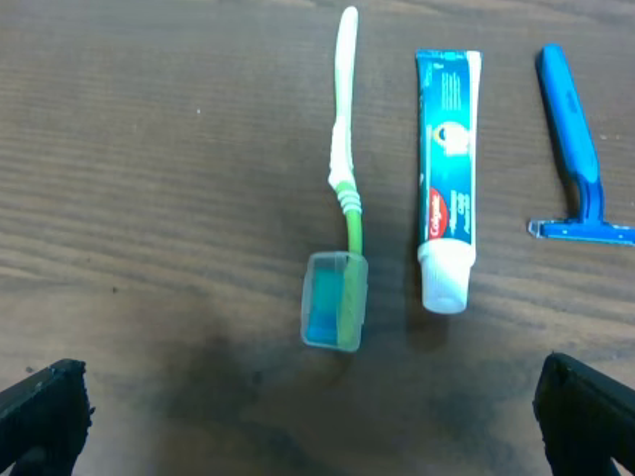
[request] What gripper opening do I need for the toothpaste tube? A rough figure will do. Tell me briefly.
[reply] Something like 22 millimetres.
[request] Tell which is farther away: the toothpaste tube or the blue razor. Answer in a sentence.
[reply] My answer is the toothpaste tube.
